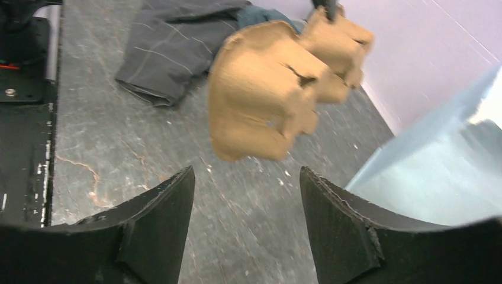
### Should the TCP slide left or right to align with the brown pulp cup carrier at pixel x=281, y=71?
right

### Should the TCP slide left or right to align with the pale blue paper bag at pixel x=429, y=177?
right

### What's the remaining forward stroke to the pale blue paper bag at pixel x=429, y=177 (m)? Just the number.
0.096

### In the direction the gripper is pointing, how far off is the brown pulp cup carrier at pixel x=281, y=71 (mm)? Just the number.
61

